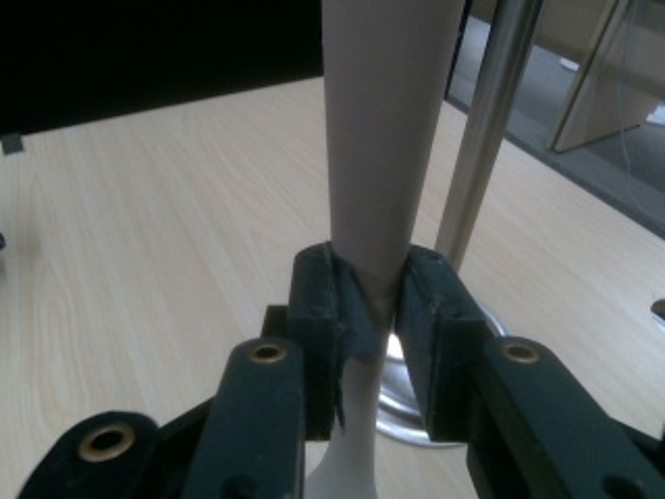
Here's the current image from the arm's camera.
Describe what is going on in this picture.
A dark gripper is holding a smooth, pale grey object that is wide at the top and narrows where the jaws pinch it. Behind it, a metal pole and a shiny round metal base can be seen at a light wood-grain table. The background has a large black area at the upper left and a grey floor with a panel at the upper right.
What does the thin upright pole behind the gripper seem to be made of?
It seems to be made of metal.
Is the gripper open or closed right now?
Closed around an object
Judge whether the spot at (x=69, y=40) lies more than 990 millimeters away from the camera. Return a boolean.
False
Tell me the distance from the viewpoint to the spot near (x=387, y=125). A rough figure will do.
About 70 millimeters.
